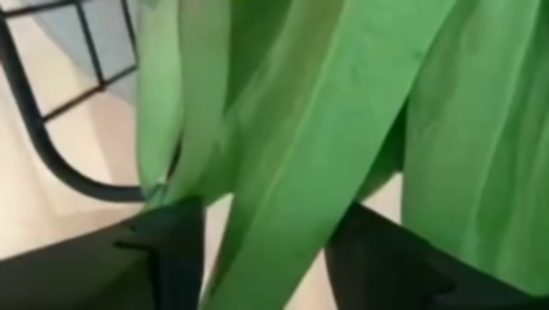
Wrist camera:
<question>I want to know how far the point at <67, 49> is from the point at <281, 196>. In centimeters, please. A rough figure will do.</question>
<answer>19 cm</answer>
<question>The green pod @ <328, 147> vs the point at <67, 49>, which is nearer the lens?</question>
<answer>the green pod @ <328, 147></answer>
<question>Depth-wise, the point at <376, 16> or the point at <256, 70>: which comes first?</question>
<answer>the point at <376, 16></answer>
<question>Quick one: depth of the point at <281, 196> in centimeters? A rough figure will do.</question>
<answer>9 cm</answer>
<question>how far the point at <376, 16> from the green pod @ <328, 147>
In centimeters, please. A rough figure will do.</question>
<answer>3 cm</answer>
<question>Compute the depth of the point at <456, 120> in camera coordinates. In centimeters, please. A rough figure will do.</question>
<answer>10 cm</answer>
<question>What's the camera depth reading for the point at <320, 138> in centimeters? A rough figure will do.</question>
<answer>9 cm</answer>
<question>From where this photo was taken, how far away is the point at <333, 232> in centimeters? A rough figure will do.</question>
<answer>10 cm</answer>
